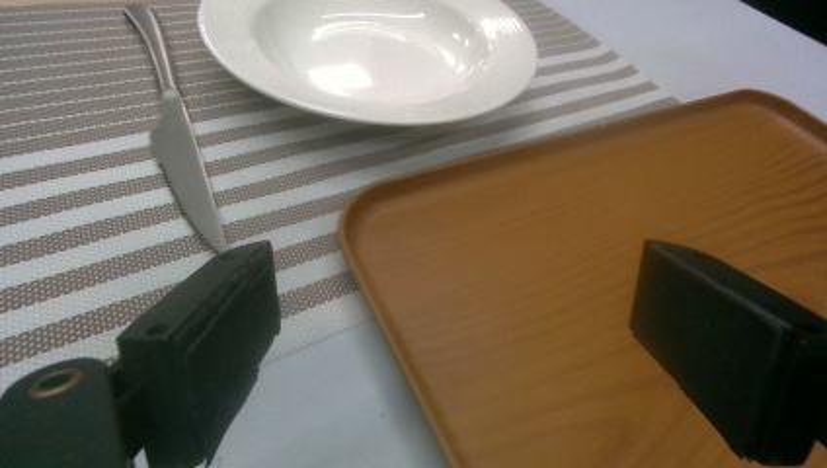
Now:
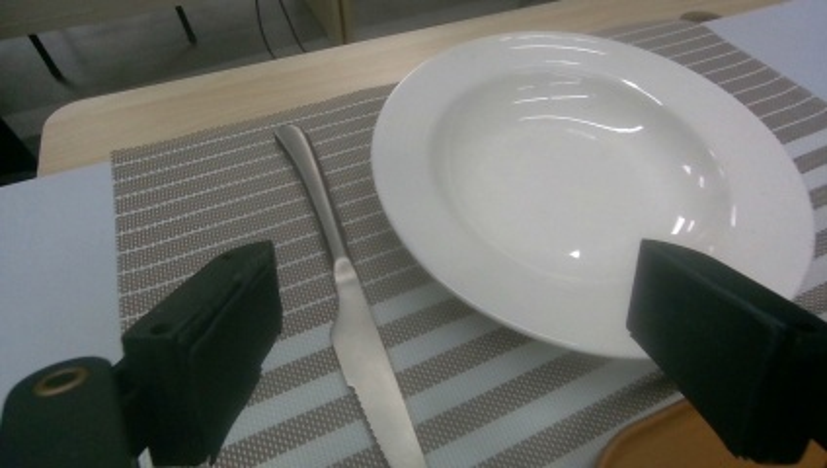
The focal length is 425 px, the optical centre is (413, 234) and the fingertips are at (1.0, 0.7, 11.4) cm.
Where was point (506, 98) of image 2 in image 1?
out of view
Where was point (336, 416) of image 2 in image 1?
[141, 185]
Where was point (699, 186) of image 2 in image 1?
[465, 45]
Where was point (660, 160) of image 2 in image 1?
[437, 33]
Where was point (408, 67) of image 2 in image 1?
out of view
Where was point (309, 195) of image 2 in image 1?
[149, 52]
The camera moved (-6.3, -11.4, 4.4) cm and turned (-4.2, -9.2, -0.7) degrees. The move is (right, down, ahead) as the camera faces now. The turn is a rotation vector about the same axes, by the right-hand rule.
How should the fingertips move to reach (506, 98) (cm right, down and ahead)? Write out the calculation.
Same point in image 1: out of view, so can't triangulate
Depth: about 26.0 cm
Right of the camera = (x - centre x) * depth / focal length = (506 - 413) * 26.0 / 425 = 5.7 cm
Down from the camera = (y - centre y) * depth / focal length = (98 - 234) * 26.0 / 425 = -8.3 cm
Offset = (right, down, depth) - fingertips = (5.7, -8.3, 26.0) - (1.0, 0.7, 11.4) = (4.7, -9.0, 14.6) cm
Would closing now pinch that exact spot? no
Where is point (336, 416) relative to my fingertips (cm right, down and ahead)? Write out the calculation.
Same point in image 1: (141, 185)
Lens distortion: small
Without the rotation = (141, 185) rotated by (4.2, 9.2, 0.7) degrees = (227, 156)
Disparity in y = 156 - 416 = -260 px
Pixels from centre = 156 - 234 = -78 px
Depth = (focal length * move down - pixels from centre * move ahead) / disparity = (425 * (-11.4) - (-78) * 4.4) / (-260) = (-4845 - (-343.2)) / (-260) = -4501.8 / (-260) = 17.3 cm
Right of the camera = (x - centre x) * depth / focal length = (336 - 413) * 17.3 / 425 = -3.1 cm
Down from the camera = (y - centre y) * depth / focal length = (416 - 234) * 17.3 / 425 = 7.4 cm
Offset = (right, down, depth) - fingertips = (-3.1, 7.4, 17.3) - (1.0, 0.7, 11.4) = (-4.1, 6.7, 5.9) cm
Would closing now pinch that exact spot? no
